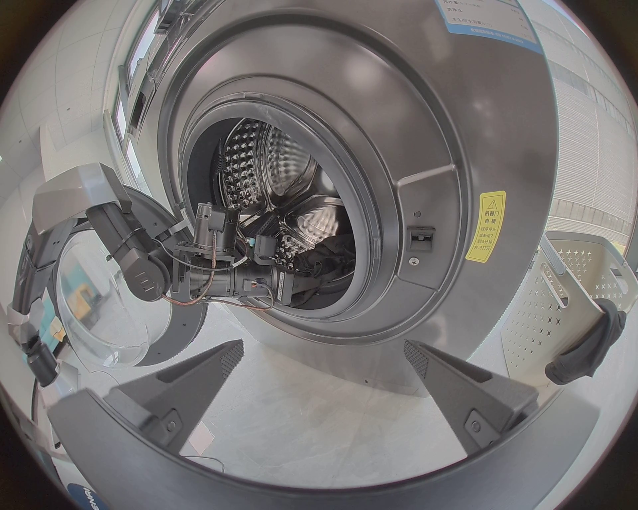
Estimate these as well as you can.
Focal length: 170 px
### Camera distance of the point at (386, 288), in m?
0.172 meters

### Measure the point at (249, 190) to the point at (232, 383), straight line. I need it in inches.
26.0 inches

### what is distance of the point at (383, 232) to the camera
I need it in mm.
138 millimeters

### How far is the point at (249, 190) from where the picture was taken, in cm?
50.2 centimeters

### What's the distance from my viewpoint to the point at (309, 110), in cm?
10.3 centimeters

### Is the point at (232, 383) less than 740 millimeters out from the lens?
Yes

